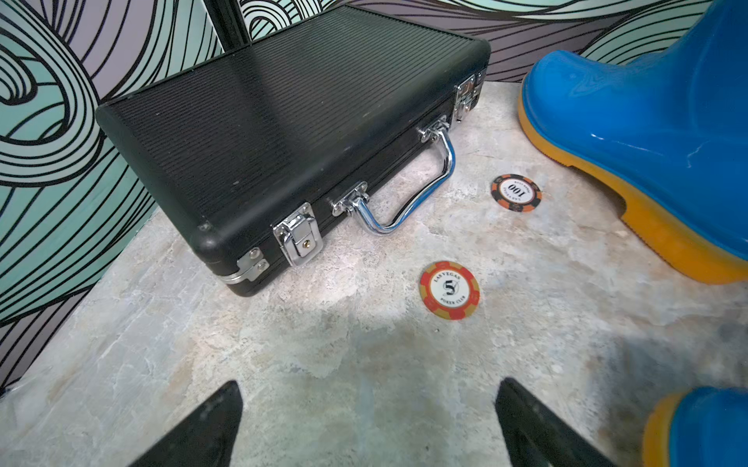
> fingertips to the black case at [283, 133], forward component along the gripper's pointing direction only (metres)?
around 0.133 metres
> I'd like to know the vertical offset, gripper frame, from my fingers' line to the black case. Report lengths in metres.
0.067 metres up
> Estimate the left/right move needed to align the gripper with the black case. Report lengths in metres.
0.060 metres to the left
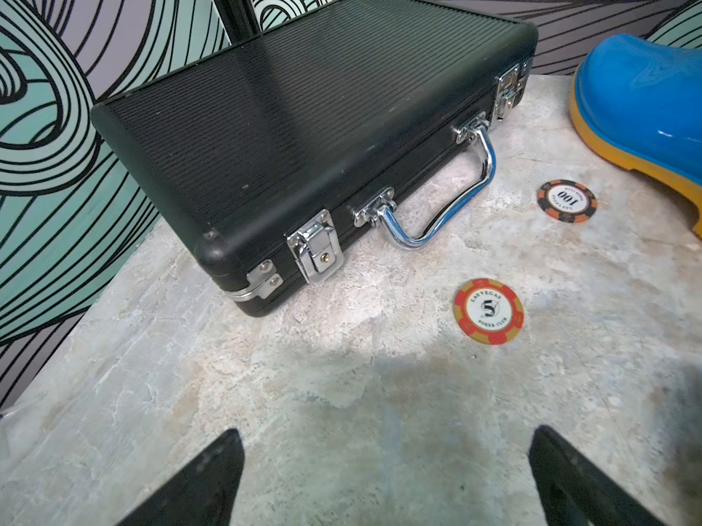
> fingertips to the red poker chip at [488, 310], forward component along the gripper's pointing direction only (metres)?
around 0.087 metres
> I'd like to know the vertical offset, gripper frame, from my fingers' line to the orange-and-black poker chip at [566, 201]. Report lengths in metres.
0.030 metres up
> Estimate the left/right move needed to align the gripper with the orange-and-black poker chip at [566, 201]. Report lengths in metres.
0.135 metres to the right
